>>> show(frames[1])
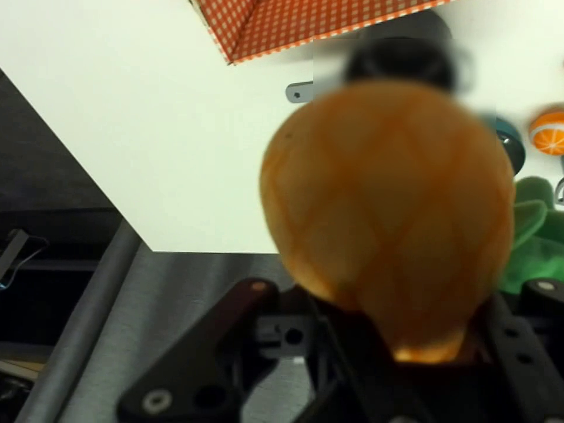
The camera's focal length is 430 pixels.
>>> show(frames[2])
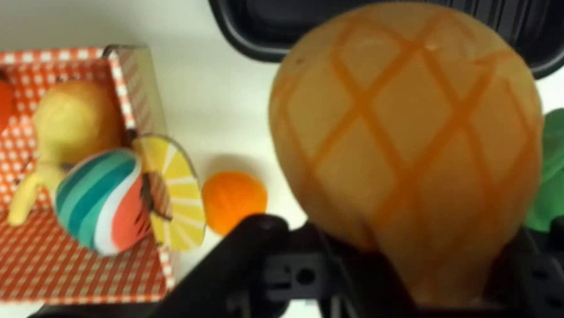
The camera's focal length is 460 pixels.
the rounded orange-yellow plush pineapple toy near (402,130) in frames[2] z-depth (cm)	9.6
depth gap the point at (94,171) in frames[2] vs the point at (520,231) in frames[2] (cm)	16.7
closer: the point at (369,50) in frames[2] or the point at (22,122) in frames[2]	point at (369,50) in frames[2]
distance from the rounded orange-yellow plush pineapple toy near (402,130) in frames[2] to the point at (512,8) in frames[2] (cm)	26.5
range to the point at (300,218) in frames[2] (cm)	40.3
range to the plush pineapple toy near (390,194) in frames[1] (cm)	9.8
